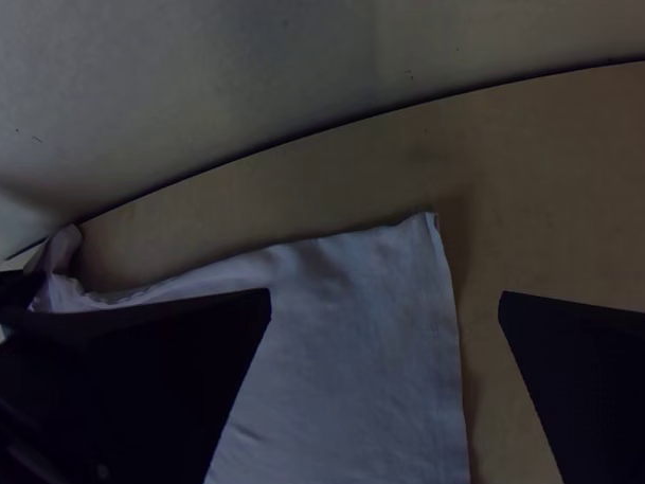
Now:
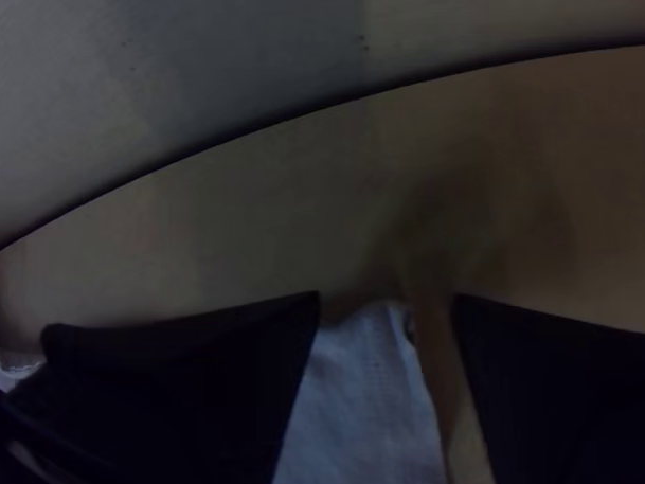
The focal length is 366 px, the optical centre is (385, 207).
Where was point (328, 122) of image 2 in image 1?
[391, 121]
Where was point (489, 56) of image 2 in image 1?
[487, 82]
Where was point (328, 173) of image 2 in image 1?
[392, 148]
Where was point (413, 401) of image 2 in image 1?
[438, 269]
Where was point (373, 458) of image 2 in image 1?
[413, 310]
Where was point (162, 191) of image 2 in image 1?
[279, 160]
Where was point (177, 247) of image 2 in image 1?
[292, 193]
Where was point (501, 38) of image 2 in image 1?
[493, 71]
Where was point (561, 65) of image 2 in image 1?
[529, 86]
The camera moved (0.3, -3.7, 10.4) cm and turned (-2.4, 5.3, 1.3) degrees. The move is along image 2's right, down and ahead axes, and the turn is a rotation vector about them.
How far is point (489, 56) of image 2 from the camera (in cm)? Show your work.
Same point in image 1: (487, 82)
Lens distortion: too large to triangulate
Depth by eye ≈ 15.1 cm
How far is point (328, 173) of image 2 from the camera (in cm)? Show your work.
Same point in image 1: (392, 148)
Lens distortion: small
Corrected for the turn = (392, 148) rotated by (2.4, -5.3, -1.3) degrees = (356, 132)
Shift in y = 132 − 173 = -41 px
Pixels from centre = 132 − 207 = -75 px
Depth = (focal length × move down − pixels from centre × move ahead) ÷ shift = (366 × (-3.7) − (-75) × 10.4) ÷ (-41) = (-1354.2 − (-780)) ÷ (-41) = -574.2 ÷ (-41) = 14.0 cm
